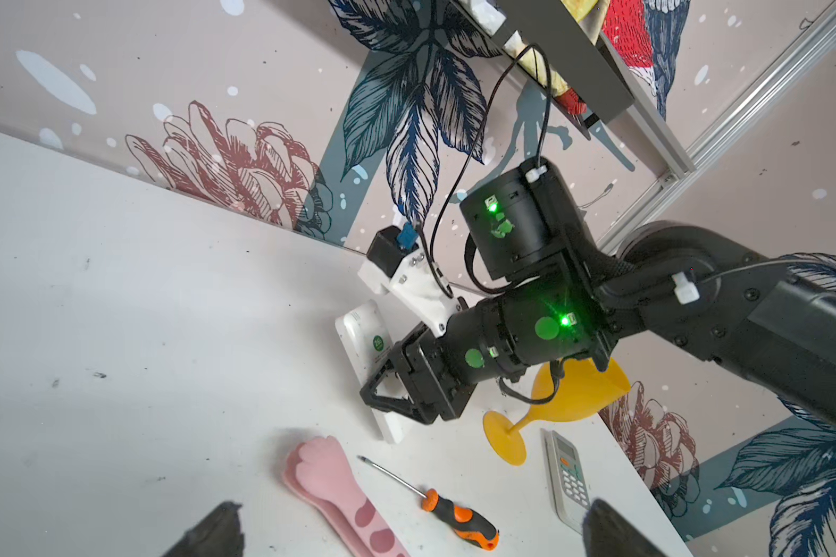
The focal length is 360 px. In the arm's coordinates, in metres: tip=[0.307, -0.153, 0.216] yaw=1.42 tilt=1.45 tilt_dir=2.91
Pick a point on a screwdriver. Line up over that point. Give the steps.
Screwdriver: pixel (470, 525)
Going straight down, the gripper lands: below the image
Error right in the image ~ 0.192 m
Error up in the image ~ 0.122 m
Image right, in the arm's axes = (cos(yaw), sin(yaw)) = (cos(1.42), sin(1.42)) = (0.150, 0.989)
Image up, in the arm's axes = (-sin(yaw), cos(yaw)) = (-0.989, 0.150)
Move = error right * image right + error up * image up = 0.192 * (0.150, 0.989) + 0.122 * (-0.989, 0.150) = (-0.092, 0.208) m
Target = tip + move = (0.307, -0.153) + (-0.092, 0.208) = (0.215, 0.055) m
Distance to move = sqrt((-0.092)**2 + 0.208**2) = 0.227 m
Lined up before the move (within 0.02 m)? 0.227 >= 0.02, so no
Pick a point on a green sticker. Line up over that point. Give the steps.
Green sticker: pixel (548, 328)
Going straight down, the gripper lands: below the image
Error right in the image ~ 0.108 m
Error up in the image ~ 0.141 m
Image right, in the arm's axes = (cos(yaw), sin(yaw)) = (cos(1.42), sin(1.42)) = (0.150, 0.989)
Image up, in the arm's axes = (-sin(yaw), cos(yaw)) = (-0.989, 0.150)
Move = error right * image right + error up * image up = 0.108 * (0.150, 0.989) + 0.141 * (-0.989, 0.150) = (-0.123, 0.128) m
Target = tip + move = (0.307, -0.153) + (-0.123, 0.128) = (0.184, -0.025) m
Distance to move = sqrt((-0.123)**2 + 0.128**2) = 0.178 m
Lined up before the move (within 0.02 m)? 0.178 >= 0.02, so no
